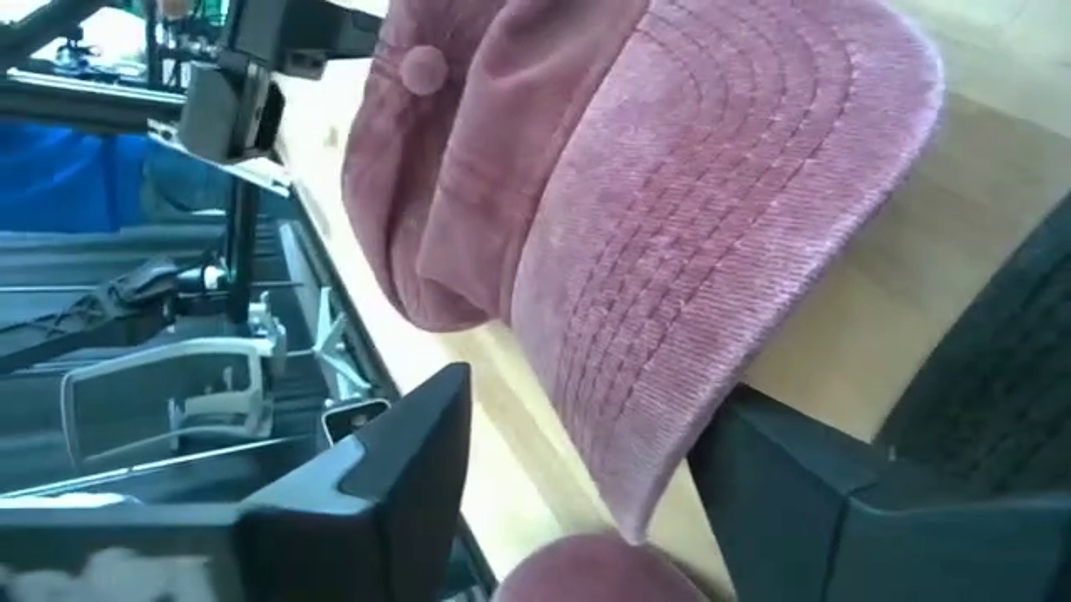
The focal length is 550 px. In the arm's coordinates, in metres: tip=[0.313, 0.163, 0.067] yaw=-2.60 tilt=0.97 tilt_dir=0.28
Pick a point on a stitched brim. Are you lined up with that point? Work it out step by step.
Stitched brim: at (772, 84)
Where the gripper would land if lowered vertically: (779, 348)
Error right in the image: about 0.026 m
Error up in the image: about 0.057 m
Image right, in the arm's axes = (cos(yaw), sin(yaw)) = (cos(-2.60), sin(-2.60)) = (-0.857, -0.516)
Image up, in the arm's axes = (-sin(yaw), cos(yaw)) = (0.516, -0.857)
Move = error right * image right + error up * image up = 0.026 * (-0.857, -0.516) + 0.057 * (0.516, -0.857) = (0.007, -0.062) m
Goal = tip + move = (0.313, 0.163) + (0.007, -0.062) = (0.320, 0.101) m
Length of the move = sqrt(0.007^2 + (-0.062)^2) = 0.062 m
Lined up (within 0.02 m)? 0.062 >= 0.02, so no
